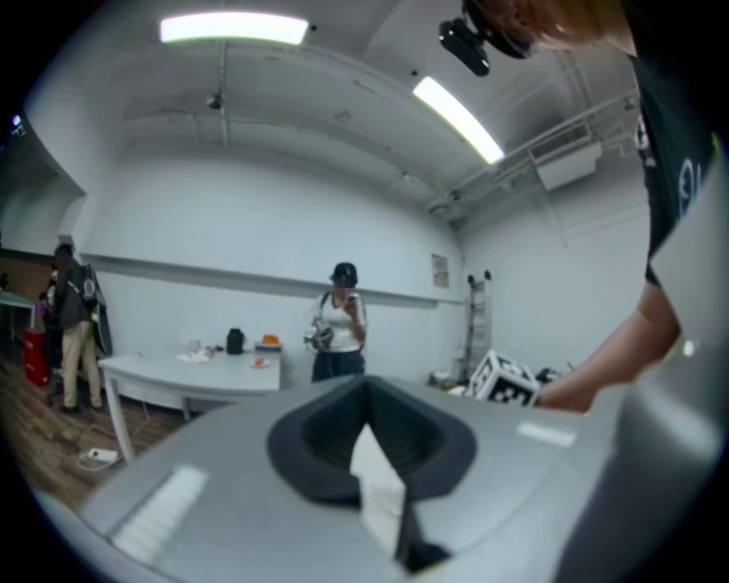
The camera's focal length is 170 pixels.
- From the camera's point of view, is the surface at (412, 354) or the surface at (286, 166) farther away? Reply in plain English.
- The surface at (412, 354) is the more distant one.
- Could you estimate how far the surface at (391, 304) is from the camera? Reply in plain English.
- 219cm, roughly.
- Let me know the depth of the surface at (434, 359). Reply in plain English.
- It's 246cm away.
- Distance from camera to the surface at (398, 354): does it exceed 100cm? (yes/no)
- yes
- Is it more than 100cm from the camera to the surface at (447, 188)? (yes/no)
- yes
- Report the depth value at the surface at (505, 189). Reply in plain English.
- About 211cm from the camera.
- How far is it from the surface at (398, 354) over to the surface at (447, 188)? Reply in plain English.
- About 267cm.
